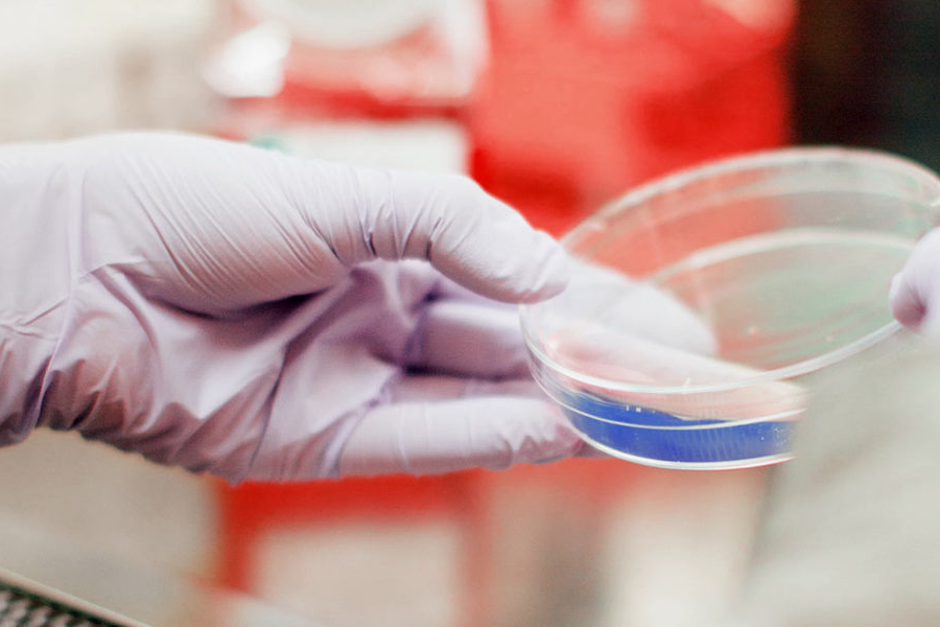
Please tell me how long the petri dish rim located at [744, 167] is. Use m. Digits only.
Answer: 0.092
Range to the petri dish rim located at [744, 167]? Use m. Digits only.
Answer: 0.250
